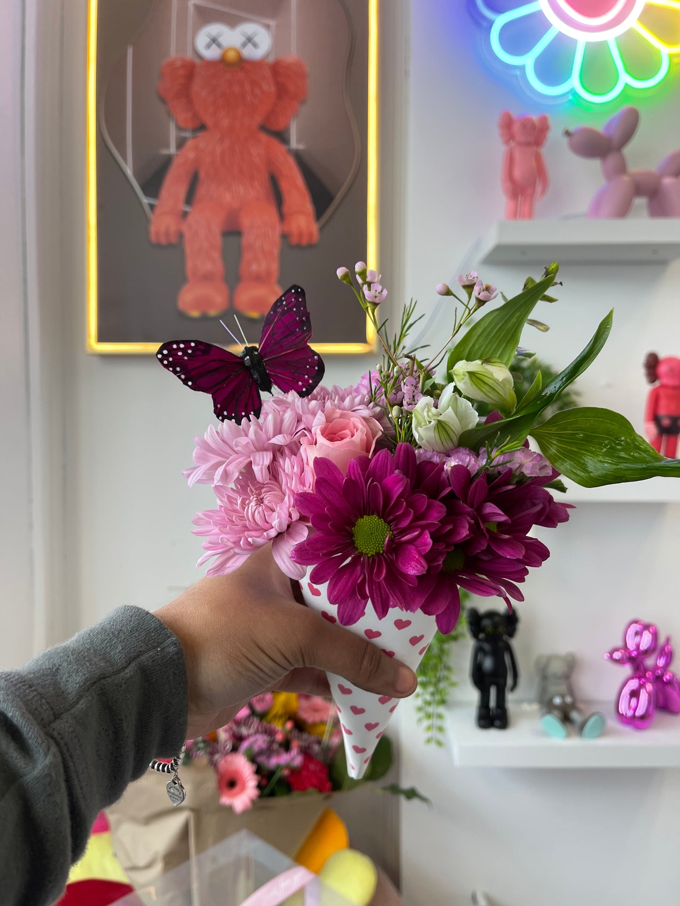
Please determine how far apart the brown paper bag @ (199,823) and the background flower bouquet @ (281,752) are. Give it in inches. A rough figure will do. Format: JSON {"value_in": 5}
